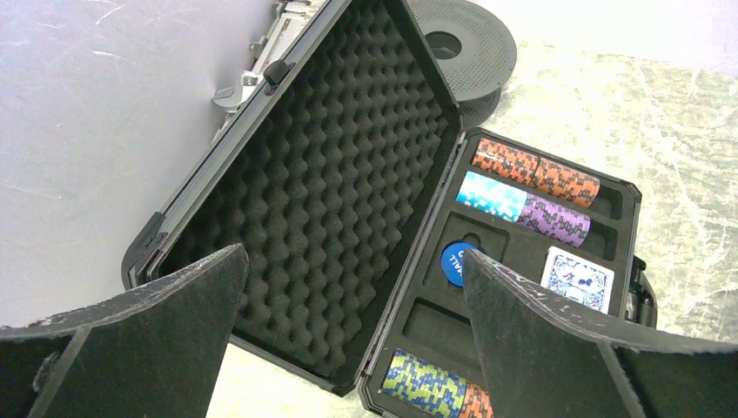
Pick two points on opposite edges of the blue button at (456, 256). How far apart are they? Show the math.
Real size: about 4.6 cm
Edges: (448, 280), (462, 242)
Size in the image = sqrt((462 - 448)^2 + (280 - 242)^2) = 40 px
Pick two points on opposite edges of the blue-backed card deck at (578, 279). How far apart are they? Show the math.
Real size: about 6.6 cm
Edges: (545, 265), (610, 293)
Size in the image = sqrt((610 - 545)^2 + (293 - 265)^2) = 71 px
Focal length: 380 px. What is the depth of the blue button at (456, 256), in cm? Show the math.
Distance from the camera = focal length * real size / size in the image = 380 * 4.6 / 40 = 43.7 cm
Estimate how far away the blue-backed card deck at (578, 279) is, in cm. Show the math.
Distance from the camera = focal length * real size / size in the image = 380 * 6.6 / 71 = 35.3 cm
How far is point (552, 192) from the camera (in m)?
0.415
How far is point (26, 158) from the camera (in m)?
0.295
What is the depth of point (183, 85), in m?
0.459
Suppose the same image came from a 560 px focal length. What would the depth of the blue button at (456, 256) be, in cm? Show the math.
Distance from the camera = focal length * real size / size in the image = 560 * 4.6 / 40 = 64.4 cm
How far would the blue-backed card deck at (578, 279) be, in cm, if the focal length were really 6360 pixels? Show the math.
Distance from the camera = focal length * real size / size in the image = 6360 * 6.6 / 71 = 591.2 cm
